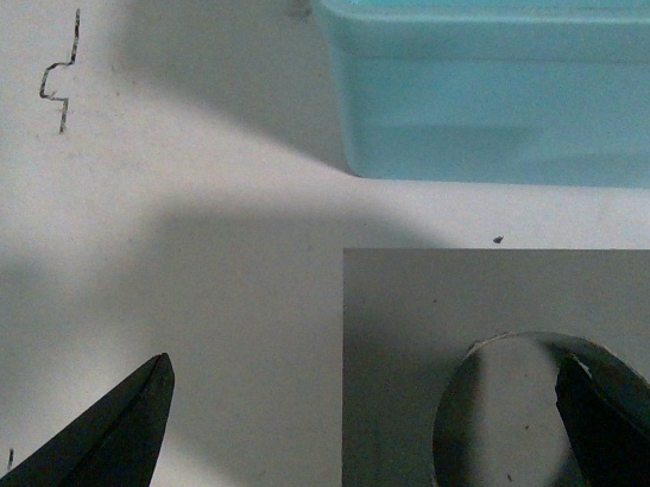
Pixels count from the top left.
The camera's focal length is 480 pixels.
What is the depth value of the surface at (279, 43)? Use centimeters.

23.5 centimeters.

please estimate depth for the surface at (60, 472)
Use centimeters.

6.4 centimeters.

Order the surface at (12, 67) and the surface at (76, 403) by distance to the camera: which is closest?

The surface at (76, 403).

